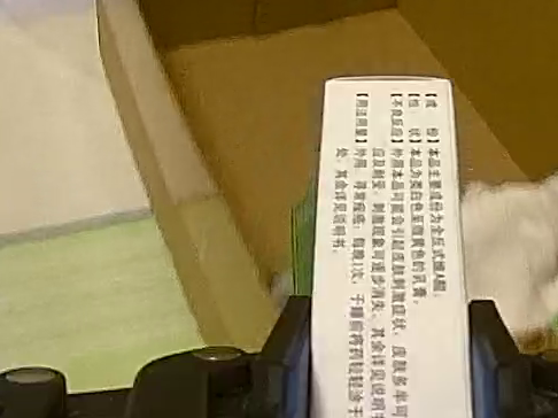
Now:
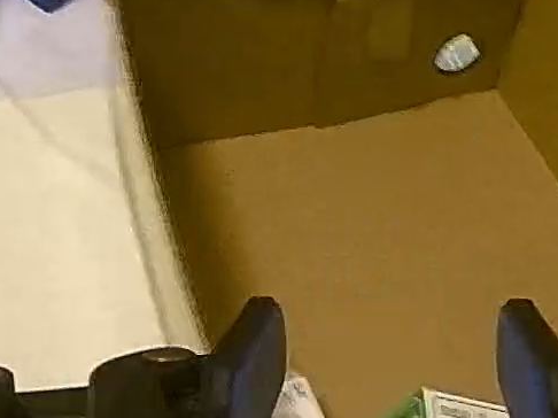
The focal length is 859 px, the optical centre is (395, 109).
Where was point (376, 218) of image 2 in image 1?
[302, 96]
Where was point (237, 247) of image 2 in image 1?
[195, 117]
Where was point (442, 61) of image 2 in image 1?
out of view
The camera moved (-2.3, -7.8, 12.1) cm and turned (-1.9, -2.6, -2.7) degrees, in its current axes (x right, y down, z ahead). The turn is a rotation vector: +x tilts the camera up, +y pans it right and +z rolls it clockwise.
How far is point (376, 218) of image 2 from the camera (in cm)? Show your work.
Same point in image 1: (302, 96)
Lens distortion: small
Without the rotation = (302, 96) rotated by (1.9, 2.6, 2.7) degrees = (343, 64)
Shift in y = 64 - 218 = -154 px
Pixels from centre = 64 - 109 = -45 px
Depth = (focal length × move down - pixels from centre × move ahead) / shift = (859 × (-7.8) - (-45) × 12.1) / (-154) = (-6700.2 - (-544.5)) / (-154) = -6155.7 / (-154) = 40.0 cm
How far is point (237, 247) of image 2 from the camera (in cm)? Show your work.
Same point in image 1: (195, 117)
Lens distortion: small
Without the rotation = (195, 117) rotated by (1.9, 2.6, 2.7) degrees = (236, 80)
Shift in y = 80 - 247 = -167 px
Pixels from centre = 80 - 109 = -29 px
Depth = (focal length × move down - pixels from centre × move ahead) / shift = (859 × (-7.8) - (-29) × 12.1) / (-167) = (-6700.2 - (-350.9)) / (-167) = -6349.3 / (-167) = 38.0 cm
